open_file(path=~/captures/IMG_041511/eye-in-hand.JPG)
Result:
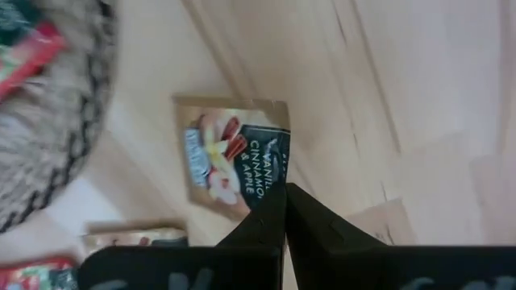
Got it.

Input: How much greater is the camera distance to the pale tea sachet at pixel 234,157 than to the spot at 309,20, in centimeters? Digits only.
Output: 2.7
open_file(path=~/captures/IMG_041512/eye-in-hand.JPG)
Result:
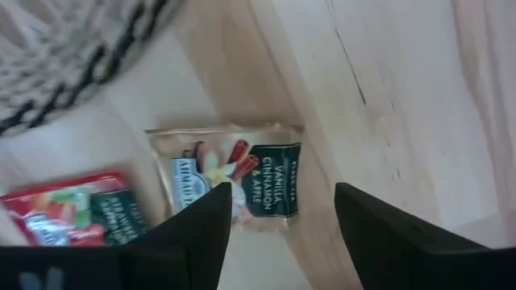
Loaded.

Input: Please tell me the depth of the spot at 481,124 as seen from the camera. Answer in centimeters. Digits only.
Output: 13.1
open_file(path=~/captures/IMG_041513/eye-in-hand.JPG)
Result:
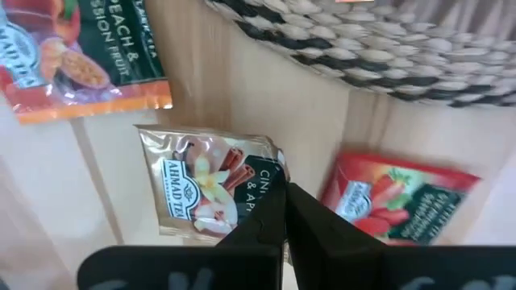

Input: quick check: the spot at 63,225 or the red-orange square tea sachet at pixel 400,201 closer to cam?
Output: red-orange square tea sachet at pixel 400,201
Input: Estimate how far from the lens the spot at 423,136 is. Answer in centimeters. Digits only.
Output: 12.8
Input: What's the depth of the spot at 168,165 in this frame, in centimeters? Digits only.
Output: 11.7
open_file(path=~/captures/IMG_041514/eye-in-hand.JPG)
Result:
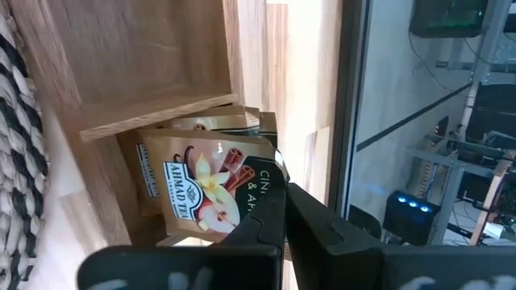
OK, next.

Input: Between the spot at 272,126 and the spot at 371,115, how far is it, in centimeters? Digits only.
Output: 226.4
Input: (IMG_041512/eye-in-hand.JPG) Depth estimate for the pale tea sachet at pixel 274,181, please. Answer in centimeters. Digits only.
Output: 14.1
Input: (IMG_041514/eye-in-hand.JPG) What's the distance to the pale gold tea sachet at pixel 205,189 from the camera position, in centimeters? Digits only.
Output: 12.2
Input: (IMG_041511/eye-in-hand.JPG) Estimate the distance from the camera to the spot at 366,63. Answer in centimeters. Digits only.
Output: 13.8
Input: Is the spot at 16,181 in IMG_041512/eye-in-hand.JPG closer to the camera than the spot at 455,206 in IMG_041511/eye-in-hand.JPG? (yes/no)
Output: Yes
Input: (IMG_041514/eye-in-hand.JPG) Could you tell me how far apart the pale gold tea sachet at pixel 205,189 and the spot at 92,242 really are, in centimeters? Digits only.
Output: 9.2
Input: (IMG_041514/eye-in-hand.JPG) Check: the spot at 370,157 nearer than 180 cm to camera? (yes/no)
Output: No
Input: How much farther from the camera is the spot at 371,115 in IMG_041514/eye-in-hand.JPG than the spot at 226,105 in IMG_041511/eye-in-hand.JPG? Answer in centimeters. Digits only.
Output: 203.1
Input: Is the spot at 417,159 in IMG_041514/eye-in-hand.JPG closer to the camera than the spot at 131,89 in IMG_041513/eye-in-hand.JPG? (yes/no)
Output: No
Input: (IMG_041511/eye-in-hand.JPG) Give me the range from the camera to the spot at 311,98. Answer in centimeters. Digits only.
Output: 14.7
